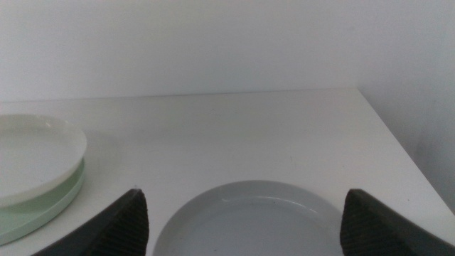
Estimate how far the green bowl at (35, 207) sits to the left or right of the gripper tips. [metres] 0.227 metres left.
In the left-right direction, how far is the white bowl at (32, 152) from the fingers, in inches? 11.3 inches left.
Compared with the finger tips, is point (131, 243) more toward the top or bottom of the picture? Bottom.
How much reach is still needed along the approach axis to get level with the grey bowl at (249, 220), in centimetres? Approx. 18.6 centimetres.
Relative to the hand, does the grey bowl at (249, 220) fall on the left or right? Right.
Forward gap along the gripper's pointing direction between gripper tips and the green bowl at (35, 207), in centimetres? Approx. 21.4 centimetres.
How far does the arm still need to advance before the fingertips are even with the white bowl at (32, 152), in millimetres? Approx. 318 millimetres.
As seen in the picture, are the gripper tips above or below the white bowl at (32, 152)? Below.
